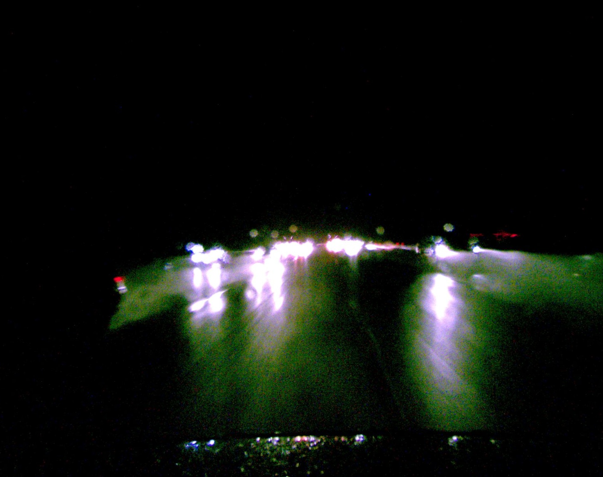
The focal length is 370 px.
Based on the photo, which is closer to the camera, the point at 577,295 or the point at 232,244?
the point at 577,295

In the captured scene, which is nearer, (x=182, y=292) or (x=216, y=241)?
(x=182, y=292)

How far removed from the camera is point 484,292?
10685 millimetres

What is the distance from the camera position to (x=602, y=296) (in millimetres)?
9205

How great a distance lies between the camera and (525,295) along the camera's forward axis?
9829 millimetres

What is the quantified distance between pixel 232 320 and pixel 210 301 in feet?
10.3

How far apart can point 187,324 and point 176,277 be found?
12.5 meters

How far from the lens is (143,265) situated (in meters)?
32.0

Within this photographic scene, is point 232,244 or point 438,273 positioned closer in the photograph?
point 438,273

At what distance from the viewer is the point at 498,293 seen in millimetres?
10249

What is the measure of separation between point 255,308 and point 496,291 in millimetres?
7046

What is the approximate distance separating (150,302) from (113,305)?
4183mm

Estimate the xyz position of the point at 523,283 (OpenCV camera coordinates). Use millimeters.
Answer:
(7358, 1467, 12235)

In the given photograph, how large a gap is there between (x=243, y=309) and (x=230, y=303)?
1.14 m

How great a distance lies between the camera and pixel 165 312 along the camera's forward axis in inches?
367

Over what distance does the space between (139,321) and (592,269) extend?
48.3ft

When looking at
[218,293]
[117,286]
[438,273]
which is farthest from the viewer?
[438,273]

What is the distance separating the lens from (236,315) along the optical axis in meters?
8.75

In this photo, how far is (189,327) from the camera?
7707mm

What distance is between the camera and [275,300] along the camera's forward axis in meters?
10.7

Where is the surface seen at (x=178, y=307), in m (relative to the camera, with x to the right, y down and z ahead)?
(-3.30, 1.81, 10.00)

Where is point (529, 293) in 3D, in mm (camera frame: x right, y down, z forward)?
(6313, 1491, 10223)

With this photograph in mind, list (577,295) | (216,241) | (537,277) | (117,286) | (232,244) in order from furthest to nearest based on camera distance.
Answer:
(232,244) → (216,241) → (537,277) → (577,295) → (117,286)
